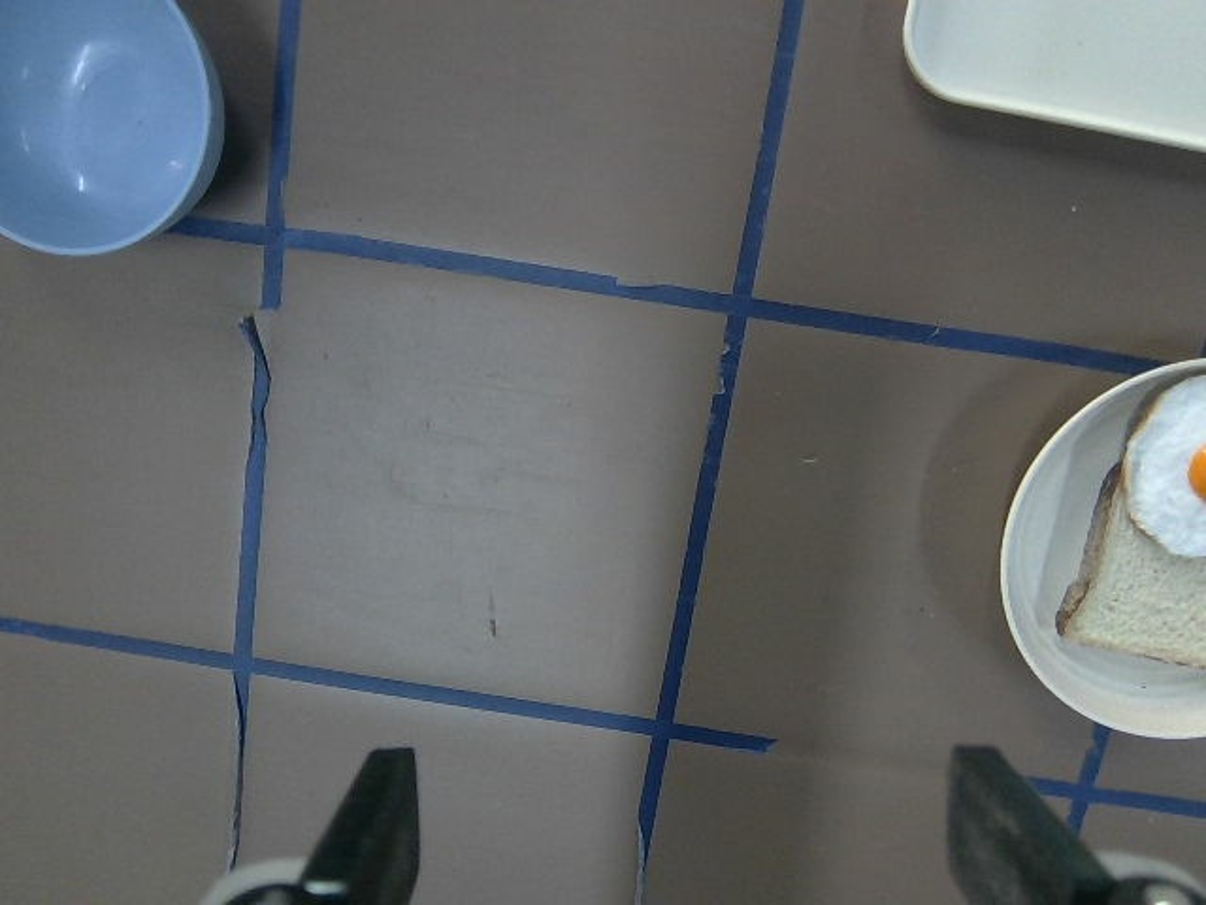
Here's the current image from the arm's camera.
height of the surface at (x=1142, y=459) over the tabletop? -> It's 1.0 inches up.
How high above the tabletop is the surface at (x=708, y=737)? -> Its height is 0.0 inches.
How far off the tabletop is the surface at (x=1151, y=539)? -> Its height is 0.9 inches.
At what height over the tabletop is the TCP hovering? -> I'd estimate 12.3 inches.
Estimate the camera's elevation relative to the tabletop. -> The camera is at 18.0 inches.
